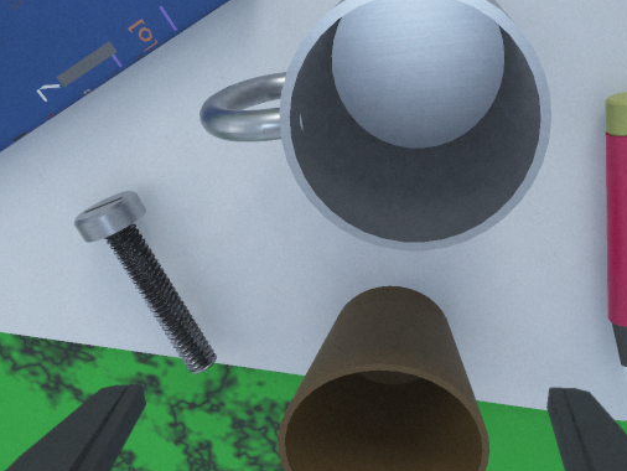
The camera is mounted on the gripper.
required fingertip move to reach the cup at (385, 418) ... Right: 0.00 meters; down: 0.15 meters; forward: 0.18 meters.
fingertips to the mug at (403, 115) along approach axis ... 0.20 meters.
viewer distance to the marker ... 0.30 meters.
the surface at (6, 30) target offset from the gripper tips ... Left: 0.15 meters; up: 0.03 meters; forward: 0.20 meters.
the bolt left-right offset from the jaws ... Left: 0.11 meters.
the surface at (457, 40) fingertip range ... 0.21 meters.
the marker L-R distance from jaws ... Right: 0.11 meters.
